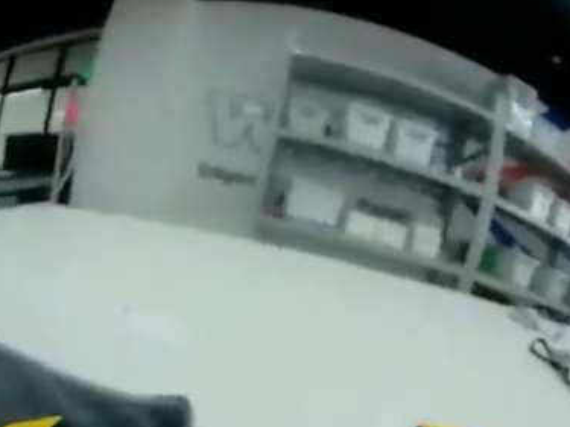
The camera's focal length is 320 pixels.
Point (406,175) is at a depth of 2.51 m.
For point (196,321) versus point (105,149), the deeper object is point (105,149).
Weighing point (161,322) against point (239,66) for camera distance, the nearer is point (161,322).
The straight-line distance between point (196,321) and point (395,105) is 2.54 m.
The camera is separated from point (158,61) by 2.41 m.
